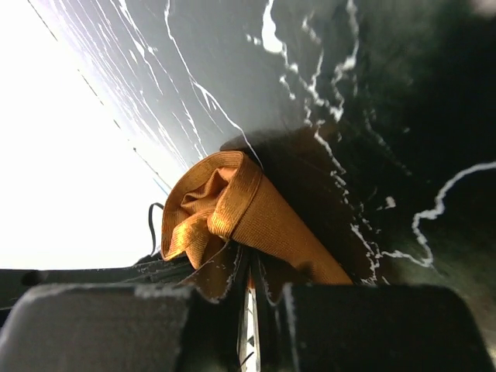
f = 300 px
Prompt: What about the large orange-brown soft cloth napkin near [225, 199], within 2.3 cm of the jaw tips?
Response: nope

